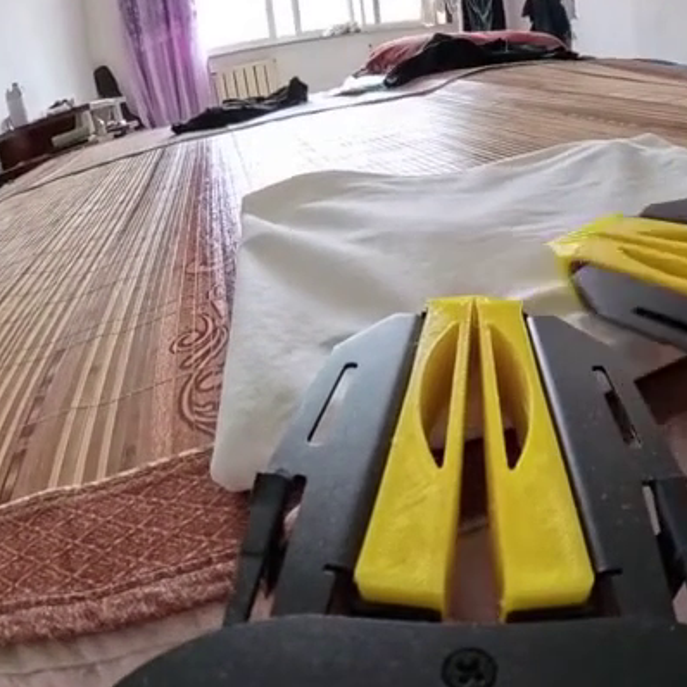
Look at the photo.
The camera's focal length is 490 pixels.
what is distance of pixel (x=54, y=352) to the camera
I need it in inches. 16.7 inches.
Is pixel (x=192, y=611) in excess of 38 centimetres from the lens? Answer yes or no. No.
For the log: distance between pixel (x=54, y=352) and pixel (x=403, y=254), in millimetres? 330 millimetres.
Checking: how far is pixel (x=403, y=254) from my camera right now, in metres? 0.367 metres.
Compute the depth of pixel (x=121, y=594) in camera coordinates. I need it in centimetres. 19.6 centimetres.
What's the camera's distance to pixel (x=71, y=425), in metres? 0.320 metres.
